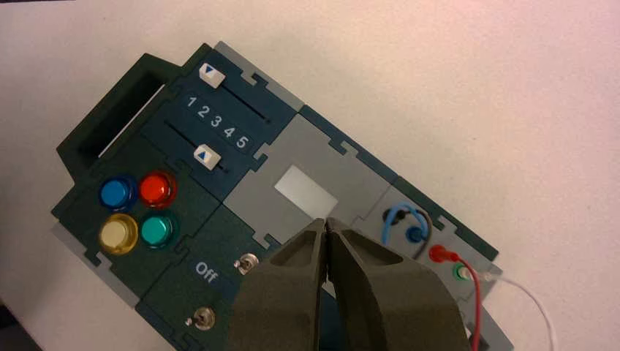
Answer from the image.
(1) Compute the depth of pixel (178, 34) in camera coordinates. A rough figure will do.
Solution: ~38 centimeters.
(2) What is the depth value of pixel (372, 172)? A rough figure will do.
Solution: ~26 centimeters.
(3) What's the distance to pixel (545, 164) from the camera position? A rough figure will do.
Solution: ~34 centimeters.
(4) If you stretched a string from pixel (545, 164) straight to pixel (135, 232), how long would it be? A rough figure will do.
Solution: ~41 centimeters.
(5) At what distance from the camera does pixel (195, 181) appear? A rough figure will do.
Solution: ~26 centimeters.
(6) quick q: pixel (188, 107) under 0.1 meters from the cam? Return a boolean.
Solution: False
